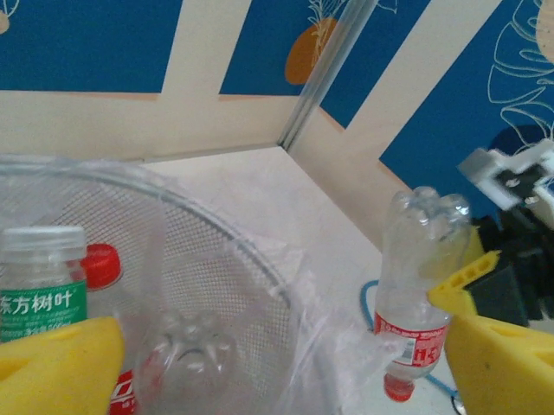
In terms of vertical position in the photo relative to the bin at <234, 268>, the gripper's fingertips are further down.
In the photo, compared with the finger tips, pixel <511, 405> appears lower.
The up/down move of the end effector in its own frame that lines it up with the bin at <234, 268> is 59 millimetres down.
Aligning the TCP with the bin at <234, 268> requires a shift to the left.
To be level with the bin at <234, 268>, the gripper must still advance 112 millimetres.
